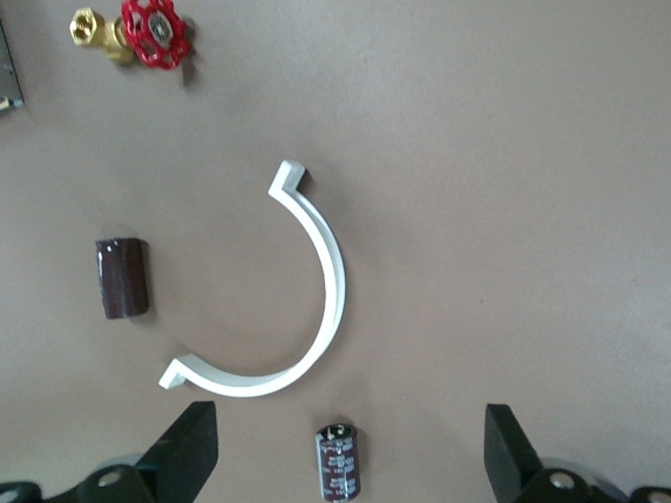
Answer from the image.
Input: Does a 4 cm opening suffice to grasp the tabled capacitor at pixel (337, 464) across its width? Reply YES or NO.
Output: YES.
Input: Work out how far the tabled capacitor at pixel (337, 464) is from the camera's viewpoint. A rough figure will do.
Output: Approximately 0.32 m.
